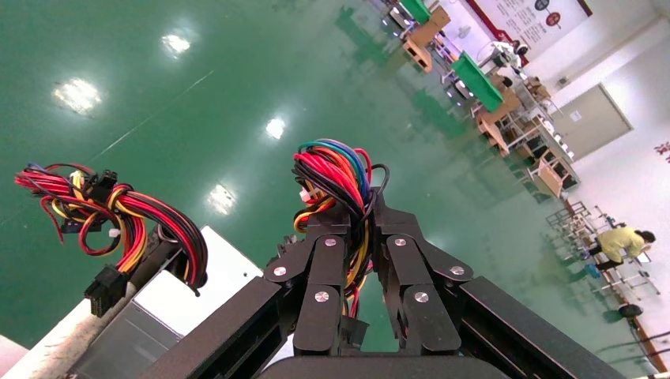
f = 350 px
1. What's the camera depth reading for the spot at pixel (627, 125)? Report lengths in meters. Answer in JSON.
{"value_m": 5.20}
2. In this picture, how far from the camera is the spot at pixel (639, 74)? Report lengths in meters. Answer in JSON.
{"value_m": 5.14}
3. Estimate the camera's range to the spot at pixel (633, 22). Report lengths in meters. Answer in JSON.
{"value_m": 4.95}
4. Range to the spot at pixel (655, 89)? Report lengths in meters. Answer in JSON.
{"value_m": 5.08}
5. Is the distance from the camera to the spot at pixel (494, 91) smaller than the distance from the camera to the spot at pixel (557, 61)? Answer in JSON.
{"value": true}
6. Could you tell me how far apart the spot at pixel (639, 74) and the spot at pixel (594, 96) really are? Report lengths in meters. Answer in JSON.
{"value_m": 0.65}
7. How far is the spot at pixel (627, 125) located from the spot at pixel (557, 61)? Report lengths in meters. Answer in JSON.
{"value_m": 1.43}
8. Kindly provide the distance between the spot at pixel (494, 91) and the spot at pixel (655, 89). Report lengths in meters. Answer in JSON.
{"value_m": 2.70}
